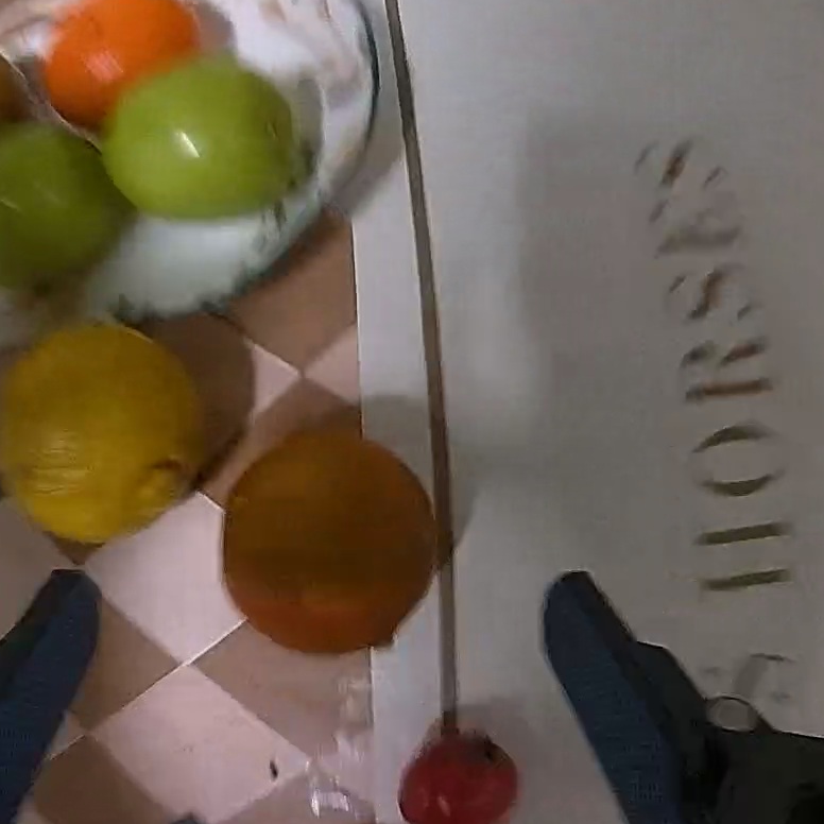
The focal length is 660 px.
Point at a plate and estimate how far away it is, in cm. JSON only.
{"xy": [290, 19], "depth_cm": 21.4}
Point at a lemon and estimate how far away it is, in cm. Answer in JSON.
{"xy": [101, 422], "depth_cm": 15.8}
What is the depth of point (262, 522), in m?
0.14
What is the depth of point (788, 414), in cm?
15.7
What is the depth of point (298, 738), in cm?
18.1
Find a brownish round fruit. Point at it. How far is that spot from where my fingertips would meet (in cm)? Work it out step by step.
Where the fingertips would meet: at (324, 585), depth ≈ 12.9 cm
Brownish round fruit: at (331, 532), depth ≈ 14.0 cm
Ahead = object depth - fingertip depth = 14.0 - 12.9 = 1.1 cm
Right of the fingertips ≈ 0.2 cm
Down from the fingertips ≈ -0.9 cm
Total distance = sqrt(ahead^2 + right^2 + down^2) = sqrt(1.1^2 + 0.2^2 + (-0.9)^2) = 1.4 cm
